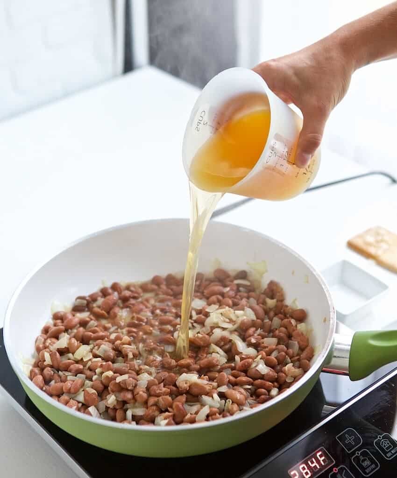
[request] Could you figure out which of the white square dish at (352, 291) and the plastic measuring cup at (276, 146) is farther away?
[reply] white square dish
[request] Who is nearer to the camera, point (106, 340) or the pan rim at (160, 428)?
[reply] pan rim at (160, 428)
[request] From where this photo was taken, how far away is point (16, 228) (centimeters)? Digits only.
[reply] 108.0
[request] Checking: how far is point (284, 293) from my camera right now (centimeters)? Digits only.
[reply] 92.3
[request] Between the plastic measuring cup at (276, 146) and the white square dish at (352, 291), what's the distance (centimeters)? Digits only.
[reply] 24.6
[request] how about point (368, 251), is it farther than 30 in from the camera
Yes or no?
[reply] Yes.
